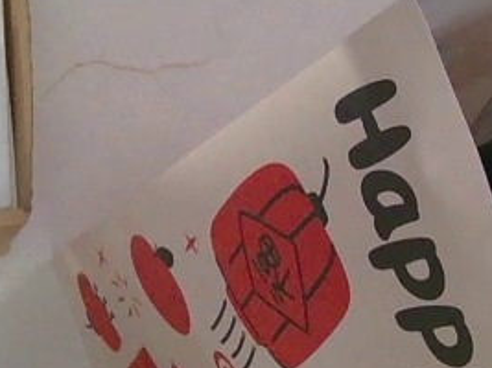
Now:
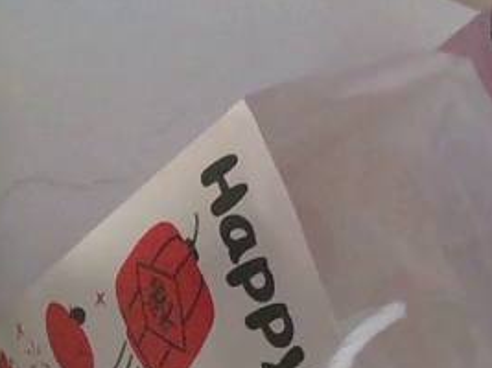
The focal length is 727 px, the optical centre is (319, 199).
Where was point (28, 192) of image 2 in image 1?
[86, 77]
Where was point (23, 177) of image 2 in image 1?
[79, 59]
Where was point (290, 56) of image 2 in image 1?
out of view
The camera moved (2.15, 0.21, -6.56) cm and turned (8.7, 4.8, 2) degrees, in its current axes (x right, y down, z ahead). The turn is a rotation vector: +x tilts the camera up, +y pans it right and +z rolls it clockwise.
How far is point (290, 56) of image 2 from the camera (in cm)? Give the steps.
In image 1: out of view, so can't triangulate
Estimated depth ≈ 60.5 cm
